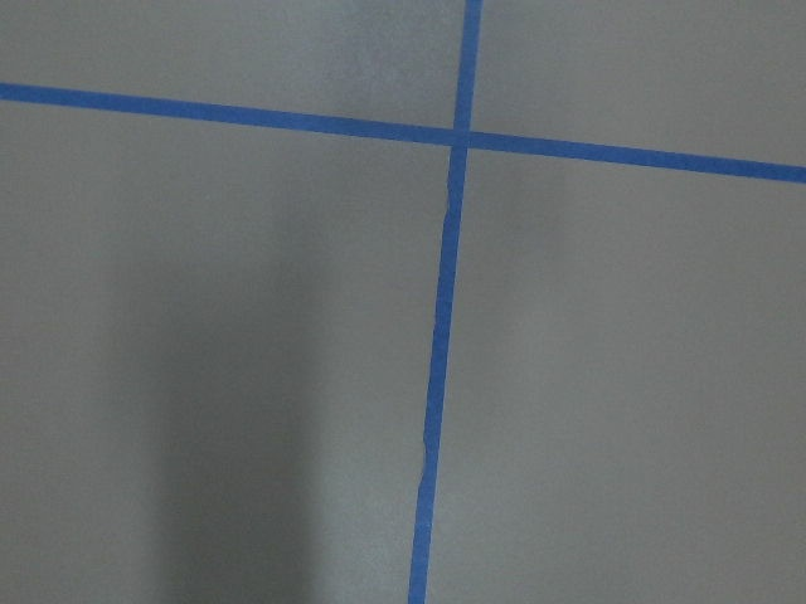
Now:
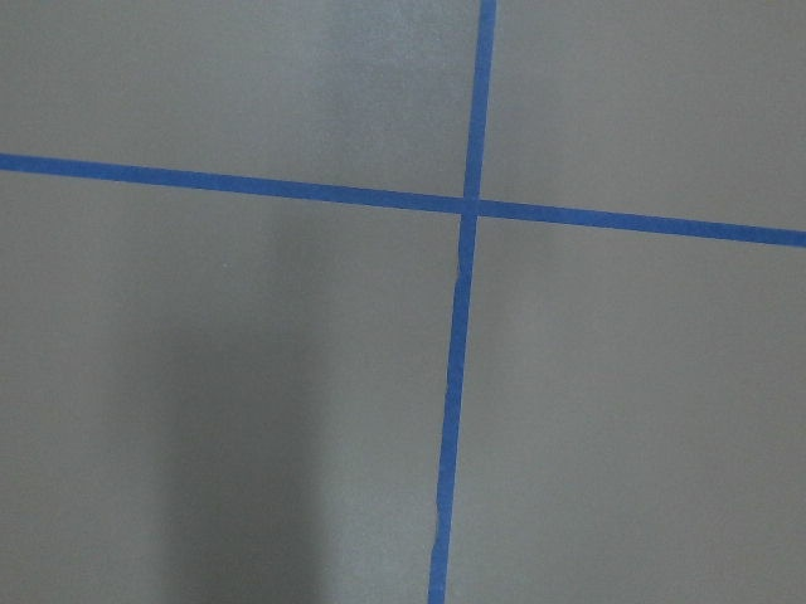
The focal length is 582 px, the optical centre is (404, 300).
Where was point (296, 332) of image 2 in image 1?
[281, 267]
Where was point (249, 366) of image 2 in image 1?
[233, 301]
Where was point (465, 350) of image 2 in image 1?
[454, 286]
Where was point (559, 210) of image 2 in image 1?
[553, 143]
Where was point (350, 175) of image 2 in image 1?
[337, 105]
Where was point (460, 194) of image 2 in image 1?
[450, 125]
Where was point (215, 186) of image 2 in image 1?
[198, 116]
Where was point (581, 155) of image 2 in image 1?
[576, 85]
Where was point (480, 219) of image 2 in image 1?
[470, 152]
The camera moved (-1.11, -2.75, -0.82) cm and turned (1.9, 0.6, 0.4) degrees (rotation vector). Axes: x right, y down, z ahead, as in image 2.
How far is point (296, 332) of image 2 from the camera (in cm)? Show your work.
In image 1: (281, 267)
Lens distortion: small
With the camera's turn undone = (281, 267) rotated by (-1.9, -0.6, -0.4) degrees = (275, 287)
Disparity in y = 287 - 332 = -45 px
Pixels from centre = 287 - 300 = -13 px
Depth = (focal length × move down - pixels from centre × move ahead) / disparity = (582 × (-2.75) - (-13) × (-0.82)) / (-45) = (-1600.5 - 10.66) / (-45) = -1611.16 / (-45) = 35.8 cm
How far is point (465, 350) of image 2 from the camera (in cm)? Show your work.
In image 1: (454, 286)
Lens distortion: small
With the camera's turn undone = (454, 286) rotated by (-1.9, -0.6, -0.4) degrees = (448, 305)
Disparity in y = 305 - 350 = -45 px
Pixels from centre = 305 - 300 = 5 px
Depth = (focal length × move down - pixels from centre × move ahead) / disparity = (582 × (-2.75) - 5 × (-0.82)) / (-45) = (-1600.5 - (-4.1)) / (-45) = -1596.4 / (-45) = 35.5 cm
